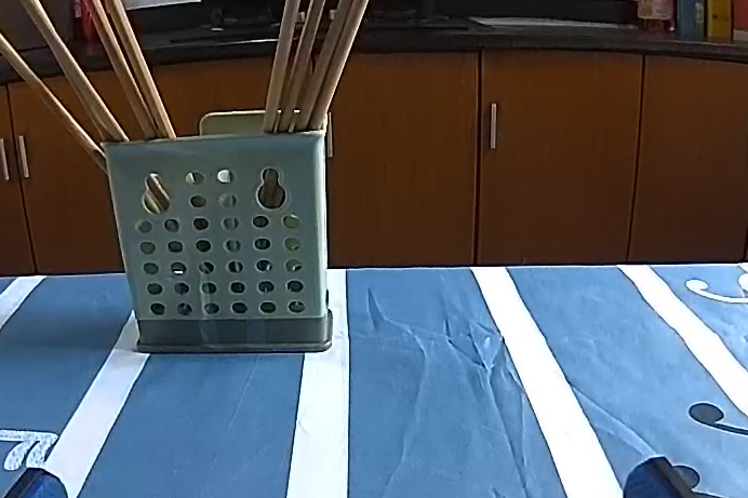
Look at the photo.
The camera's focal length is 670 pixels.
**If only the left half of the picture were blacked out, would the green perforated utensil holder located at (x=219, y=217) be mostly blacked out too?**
yes

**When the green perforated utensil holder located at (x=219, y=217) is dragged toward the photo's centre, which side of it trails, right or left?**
left

